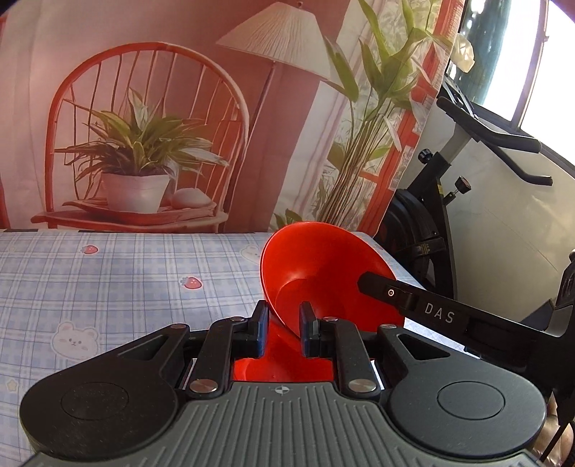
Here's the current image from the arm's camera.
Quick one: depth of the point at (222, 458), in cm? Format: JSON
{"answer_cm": 3.7}
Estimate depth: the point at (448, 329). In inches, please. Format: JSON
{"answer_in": 4.3}
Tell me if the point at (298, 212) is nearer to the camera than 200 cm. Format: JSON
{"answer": true}
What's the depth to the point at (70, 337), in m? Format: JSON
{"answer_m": 0.229}
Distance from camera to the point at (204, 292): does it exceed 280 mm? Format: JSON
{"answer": true}
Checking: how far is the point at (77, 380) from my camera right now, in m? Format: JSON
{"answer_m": 0.049}
